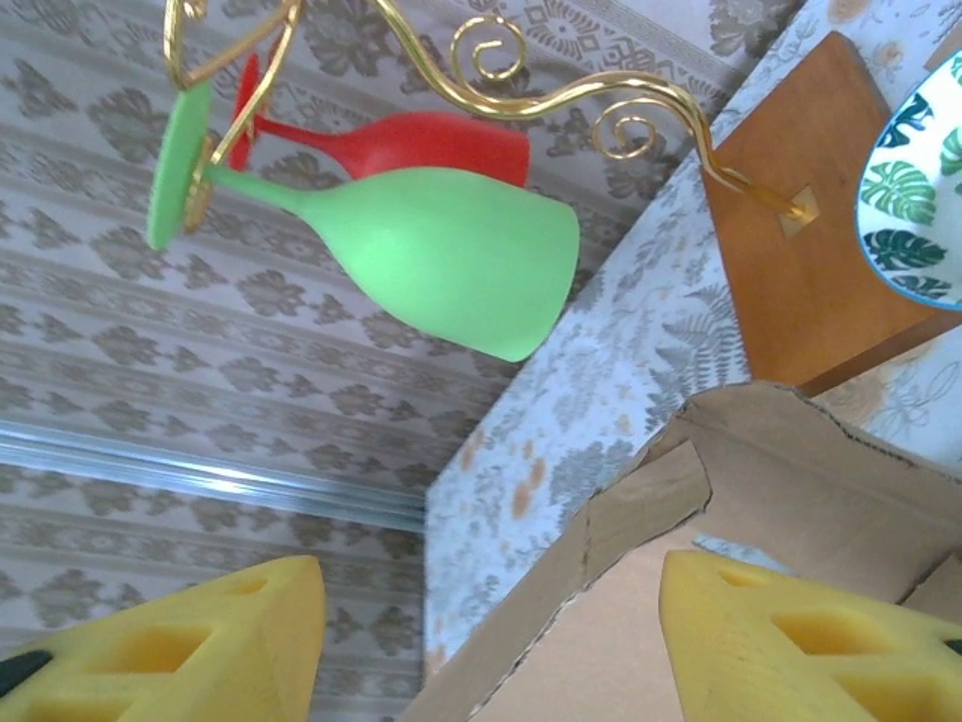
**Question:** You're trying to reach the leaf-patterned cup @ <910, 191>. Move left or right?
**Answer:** Pretty sure it's right.

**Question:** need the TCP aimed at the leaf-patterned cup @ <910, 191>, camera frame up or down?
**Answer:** Move up in the image.

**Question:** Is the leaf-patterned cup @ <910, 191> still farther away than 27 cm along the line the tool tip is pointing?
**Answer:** no

